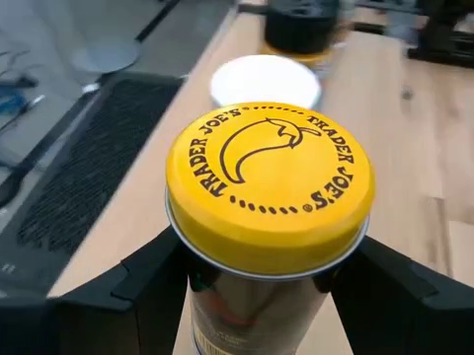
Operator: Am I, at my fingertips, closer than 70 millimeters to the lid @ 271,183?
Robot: yes
